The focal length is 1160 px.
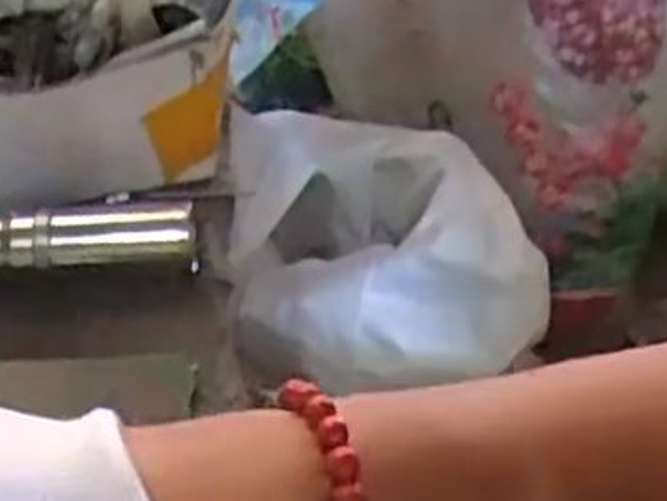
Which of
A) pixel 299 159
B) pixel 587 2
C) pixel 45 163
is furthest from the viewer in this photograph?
pixel 587 2

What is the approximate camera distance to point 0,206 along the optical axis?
458 mm

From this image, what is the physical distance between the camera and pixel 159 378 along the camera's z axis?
0.40m

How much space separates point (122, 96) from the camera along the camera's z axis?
44.2 cm

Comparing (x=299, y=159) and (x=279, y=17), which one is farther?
(x=279, y=17)

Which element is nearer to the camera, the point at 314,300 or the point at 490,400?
the point at 490,400

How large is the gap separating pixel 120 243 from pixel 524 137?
728 mm

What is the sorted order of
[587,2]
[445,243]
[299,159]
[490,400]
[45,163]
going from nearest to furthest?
[490,400]
[45,163]
[299,159]
[445,243]
[587,2]

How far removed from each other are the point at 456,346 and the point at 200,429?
0.62m

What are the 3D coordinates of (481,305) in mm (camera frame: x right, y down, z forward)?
(108, 40, 896)

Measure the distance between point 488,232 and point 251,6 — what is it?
0.25 m

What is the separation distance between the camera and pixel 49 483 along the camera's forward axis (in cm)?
25.8

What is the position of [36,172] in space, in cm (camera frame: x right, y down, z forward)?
(-11.8, -3.0, 45.2)

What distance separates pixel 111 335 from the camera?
1.459ft

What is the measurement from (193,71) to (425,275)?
1.461 ft

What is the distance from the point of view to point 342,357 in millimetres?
895

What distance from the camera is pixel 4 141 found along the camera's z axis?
1.434ft

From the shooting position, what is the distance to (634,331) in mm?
1191

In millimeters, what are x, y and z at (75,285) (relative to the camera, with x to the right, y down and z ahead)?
(-97, 13, 432)

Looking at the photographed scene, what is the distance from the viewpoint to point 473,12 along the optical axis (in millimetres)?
1255

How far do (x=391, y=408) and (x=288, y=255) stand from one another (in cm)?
74.9

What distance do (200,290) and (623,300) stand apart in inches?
31.55
